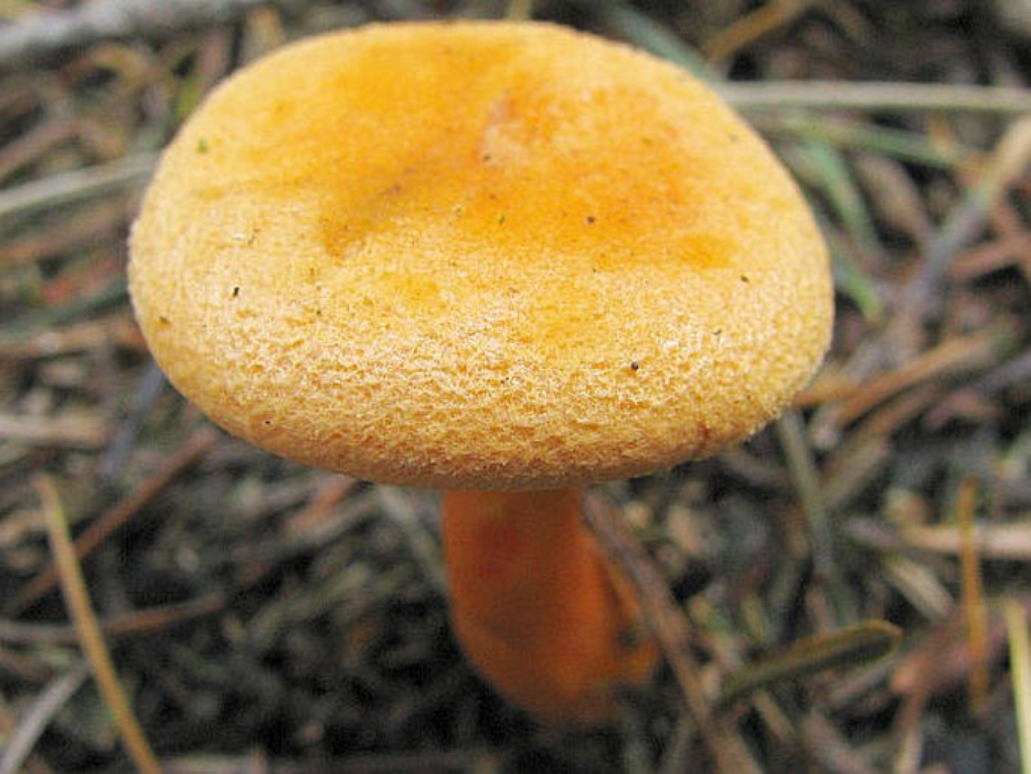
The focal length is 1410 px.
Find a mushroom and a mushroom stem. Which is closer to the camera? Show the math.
Mushroom: pixel (485, 298), depth ≈ 9.1 cm
Mushroom stem: pixel (542, 604), depth ≈ 11.8 cm
Depths: 9.1 < 11.8
Closer: mushroom
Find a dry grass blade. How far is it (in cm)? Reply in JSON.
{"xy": [91, 631], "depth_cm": 12.7}
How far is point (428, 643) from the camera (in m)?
0.133
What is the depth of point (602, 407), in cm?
9.1
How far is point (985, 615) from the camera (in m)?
0.127
